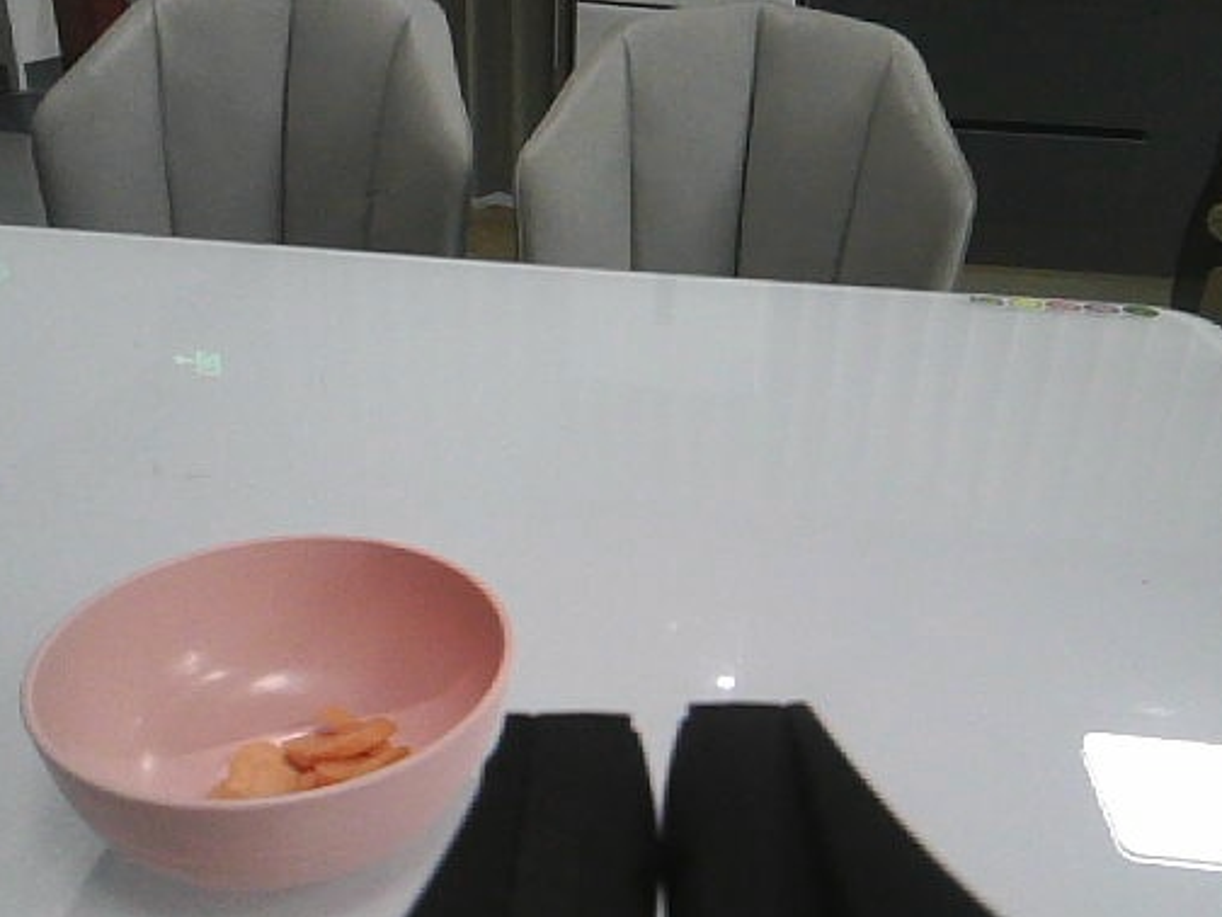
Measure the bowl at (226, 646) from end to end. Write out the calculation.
Physical size ≈ 12.1 cm
Edges: (23, 713), (500, 713)
Apparent size = 500 − 23 = 477 px
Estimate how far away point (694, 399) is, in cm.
68.7
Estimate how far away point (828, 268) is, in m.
1.297
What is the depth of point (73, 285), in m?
0.813
